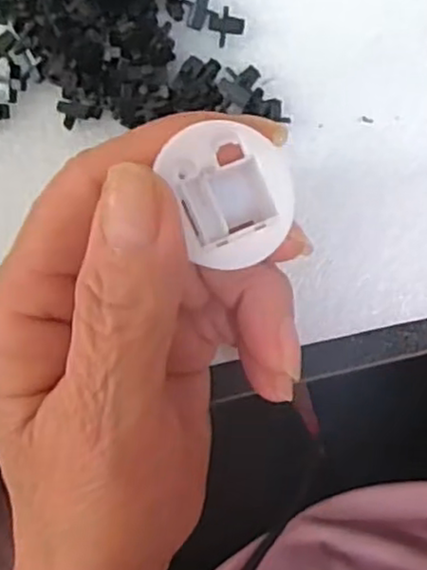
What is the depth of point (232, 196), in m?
0.16
